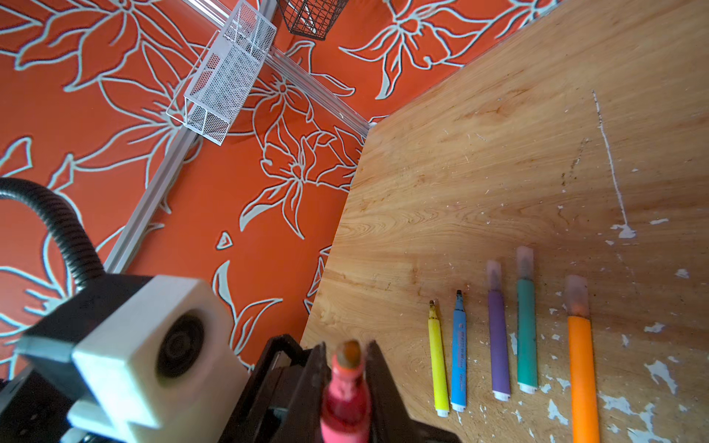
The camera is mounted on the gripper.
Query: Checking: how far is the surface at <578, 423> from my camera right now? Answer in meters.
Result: 0.19 m
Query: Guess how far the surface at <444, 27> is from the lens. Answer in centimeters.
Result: 50 cm
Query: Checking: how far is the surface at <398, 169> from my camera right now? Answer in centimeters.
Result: 57 cm
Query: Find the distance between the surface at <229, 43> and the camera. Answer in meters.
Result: 0.51 m
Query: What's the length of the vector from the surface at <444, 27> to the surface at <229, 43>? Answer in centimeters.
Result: 44 cm
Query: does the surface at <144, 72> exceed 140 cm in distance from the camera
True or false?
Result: false
